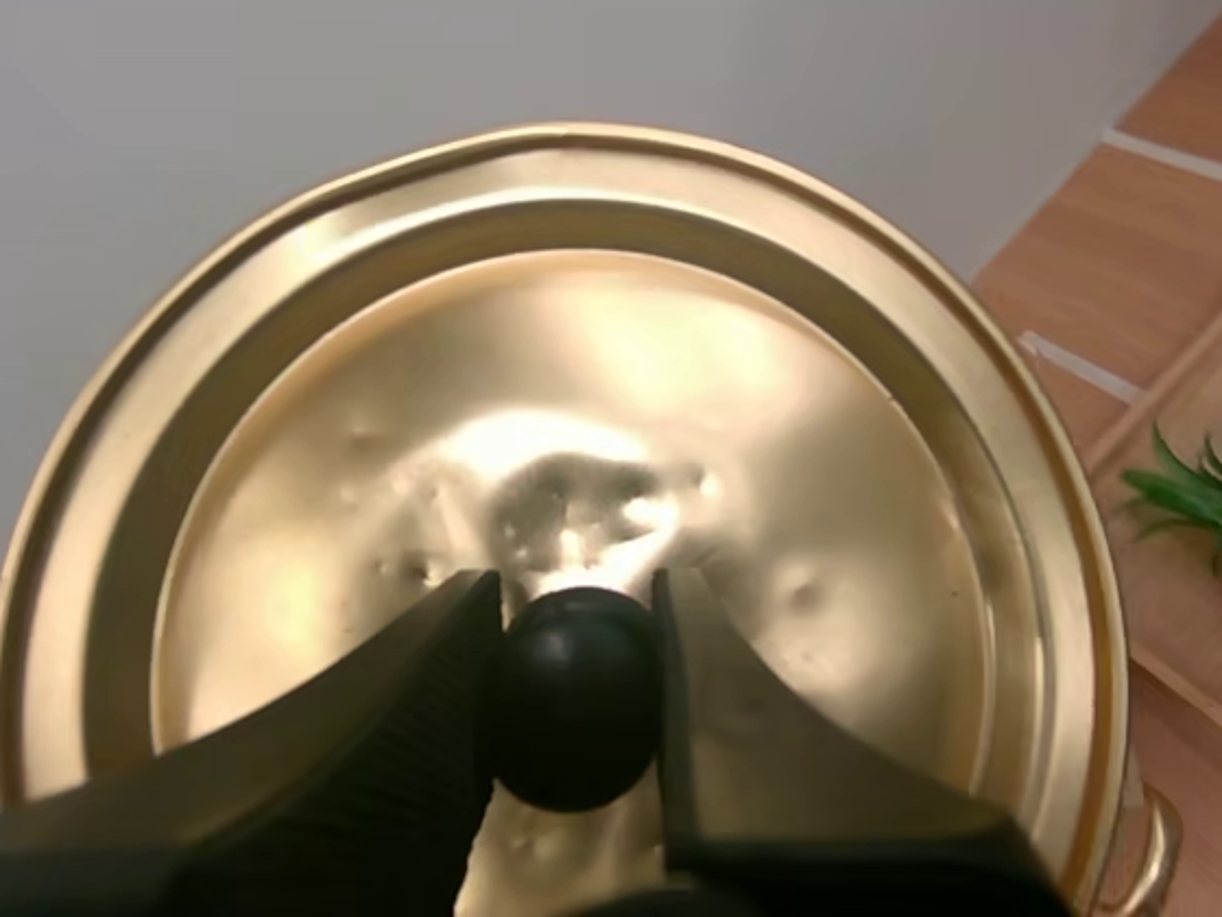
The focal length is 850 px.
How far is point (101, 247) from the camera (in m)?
0.266
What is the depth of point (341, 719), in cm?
7.9
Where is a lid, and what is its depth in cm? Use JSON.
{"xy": [564, 354], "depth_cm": 14.5}
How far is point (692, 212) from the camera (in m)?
0.138
